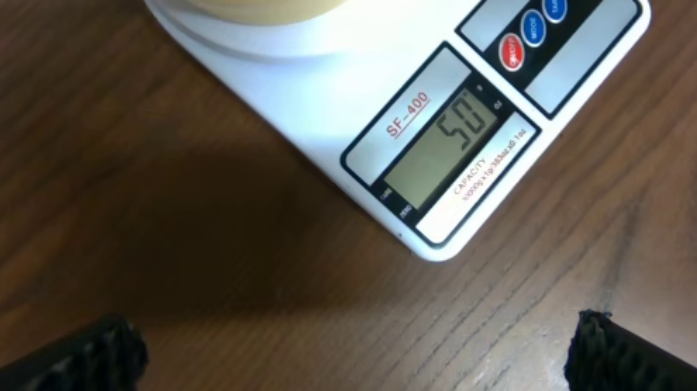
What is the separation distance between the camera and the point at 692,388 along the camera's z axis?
6.6cm

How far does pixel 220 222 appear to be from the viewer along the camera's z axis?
0.622ft

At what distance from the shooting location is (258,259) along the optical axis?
188mm

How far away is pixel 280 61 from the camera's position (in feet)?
0.588

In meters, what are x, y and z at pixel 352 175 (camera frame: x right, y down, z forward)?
(0.002, -0.008, 0.175)

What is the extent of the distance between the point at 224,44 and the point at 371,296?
0.115 meters

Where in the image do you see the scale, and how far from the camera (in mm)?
(371, 85), 179 mm

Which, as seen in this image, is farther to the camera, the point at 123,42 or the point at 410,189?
the point at 123,42

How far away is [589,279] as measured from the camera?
18.5cm

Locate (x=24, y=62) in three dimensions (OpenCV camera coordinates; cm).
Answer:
(-14.2, -5.8, 20.1)

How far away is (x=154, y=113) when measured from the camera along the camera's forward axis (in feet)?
0.643

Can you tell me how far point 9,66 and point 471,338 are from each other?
0.753ft

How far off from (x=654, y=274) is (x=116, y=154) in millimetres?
230

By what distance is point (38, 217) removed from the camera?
193mm

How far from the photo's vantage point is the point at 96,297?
0.615 feet

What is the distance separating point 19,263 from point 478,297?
189mm

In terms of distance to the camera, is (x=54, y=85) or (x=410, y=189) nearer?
(x=410, y=189)
